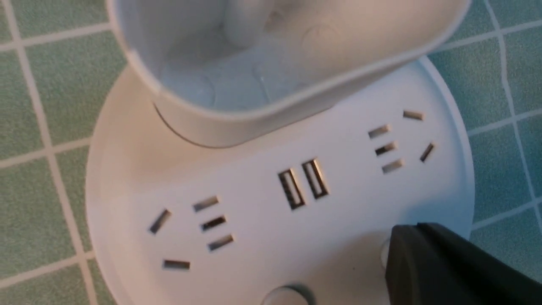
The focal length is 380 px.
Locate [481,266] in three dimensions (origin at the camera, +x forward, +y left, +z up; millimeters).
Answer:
(93, -50, -26)

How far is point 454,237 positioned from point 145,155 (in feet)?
0.296

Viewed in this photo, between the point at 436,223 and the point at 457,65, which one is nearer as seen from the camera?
the point at 436,223

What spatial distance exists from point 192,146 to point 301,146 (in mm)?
33

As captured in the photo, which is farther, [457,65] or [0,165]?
[457,65]

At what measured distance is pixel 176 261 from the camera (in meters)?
0.110

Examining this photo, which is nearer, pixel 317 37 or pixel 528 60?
pixel 317 37

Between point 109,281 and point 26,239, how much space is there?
0.042m

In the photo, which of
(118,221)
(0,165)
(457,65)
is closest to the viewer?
(118,221)

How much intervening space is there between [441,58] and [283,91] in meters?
0.083

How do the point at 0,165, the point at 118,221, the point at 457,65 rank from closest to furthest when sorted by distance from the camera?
the point at 118,221 → the point at 0,165 → the point at 457,65

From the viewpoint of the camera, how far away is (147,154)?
110mm

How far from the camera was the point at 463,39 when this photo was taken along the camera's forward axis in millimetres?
168

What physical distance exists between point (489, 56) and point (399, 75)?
0.071 meters

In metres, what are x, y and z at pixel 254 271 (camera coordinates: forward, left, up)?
(0.114, 0.005, -0.034)

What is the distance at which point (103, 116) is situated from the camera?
112 mm

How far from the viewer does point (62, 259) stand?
0.433ft

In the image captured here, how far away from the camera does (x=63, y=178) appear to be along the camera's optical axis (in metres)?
0.133

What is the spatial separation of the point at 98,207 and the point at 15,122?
51 mm

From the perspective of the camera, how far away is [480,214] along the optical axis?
16.5cm

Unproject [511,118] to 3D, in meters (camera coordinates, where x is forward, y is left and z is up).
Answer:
(0.171, -0.106, 0.017)

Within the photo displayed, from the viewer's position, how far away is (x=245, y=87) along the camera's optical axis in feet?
0.405

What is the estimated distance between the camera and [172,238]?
11.0 cm
